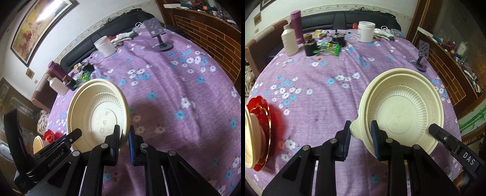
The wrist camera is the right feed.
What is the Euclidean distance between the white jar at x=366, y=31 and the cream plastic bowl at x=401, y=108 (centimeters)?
Approximately 41 cm
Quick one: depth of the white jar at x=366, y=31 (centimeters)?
Approximately 37 cm
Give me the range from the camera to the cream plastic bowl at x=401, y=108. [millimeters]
Approximately 162 mm
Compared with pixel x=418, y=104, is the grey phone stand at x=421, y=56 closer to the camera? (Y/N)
N
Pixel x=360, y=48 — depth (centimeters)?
Approximately 38 cm
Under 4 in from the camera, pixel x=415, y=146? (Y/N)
Y
